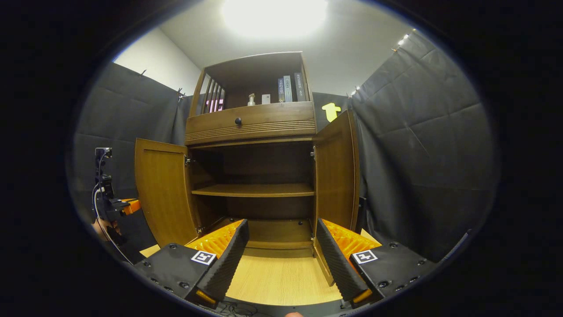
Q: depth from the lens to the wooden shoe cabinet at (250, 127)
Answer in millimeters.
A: 499
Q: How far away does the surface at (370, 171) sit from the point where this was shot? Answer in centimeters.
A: 102.7
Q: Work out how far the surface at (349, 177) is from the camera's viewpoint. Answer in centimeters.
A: 23.1
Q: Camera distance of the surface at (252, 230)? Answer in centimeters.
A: 67.0
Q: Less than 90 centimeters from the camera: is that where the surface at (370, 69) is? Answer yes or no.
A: No.
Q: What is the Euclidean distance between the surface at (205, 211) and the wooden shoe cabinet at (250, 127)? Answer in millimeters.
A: 515
